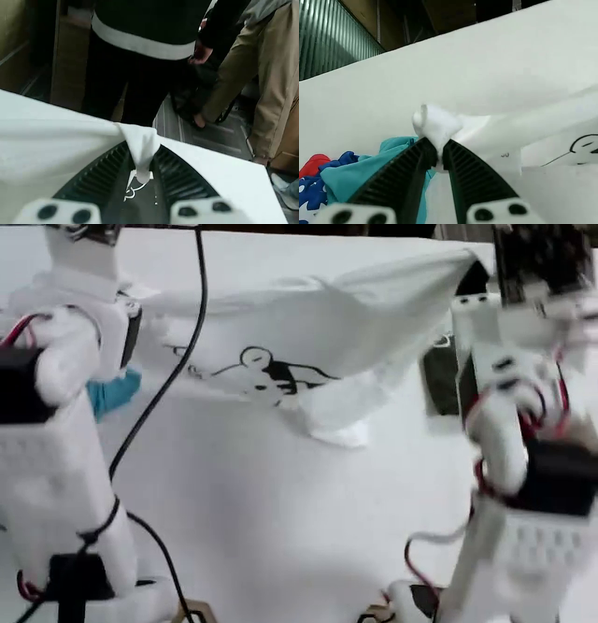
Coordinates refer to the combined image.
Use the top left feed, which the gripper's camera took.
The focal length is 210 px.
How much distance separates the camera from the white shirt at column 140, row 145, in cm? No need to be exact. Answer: 13 cm
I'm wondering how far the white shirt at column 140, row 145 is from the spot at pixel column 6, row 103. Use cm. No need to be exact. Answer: 47 cm
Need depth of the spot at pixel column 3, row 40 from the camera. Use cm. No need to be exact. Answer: 116 cm
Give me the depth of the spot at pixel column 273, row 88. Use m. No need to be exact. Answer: 1.17 m
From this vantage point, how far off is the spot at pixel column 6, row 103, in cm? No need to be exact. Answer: 47 cm
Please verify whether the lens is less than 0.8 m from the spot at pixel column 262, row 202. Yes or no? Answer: yes
